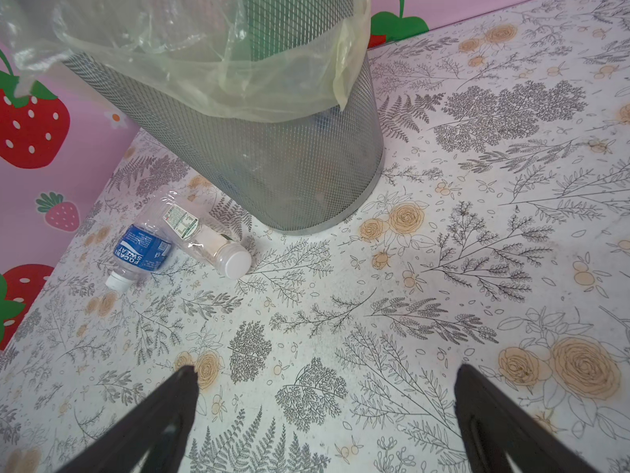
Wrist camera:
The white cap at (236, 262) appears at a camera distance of 13.2 inches.
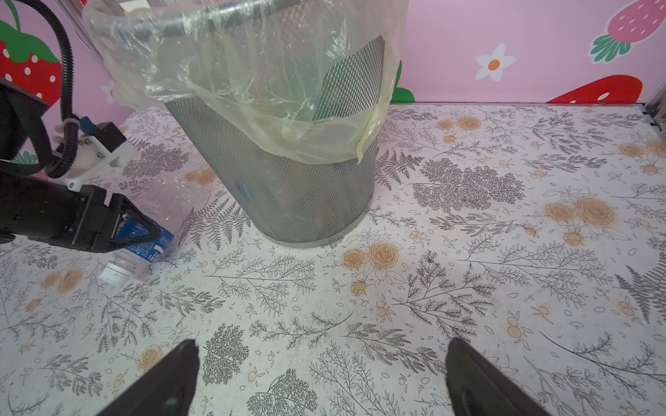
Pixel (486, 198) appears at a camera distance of 15.1 inches.
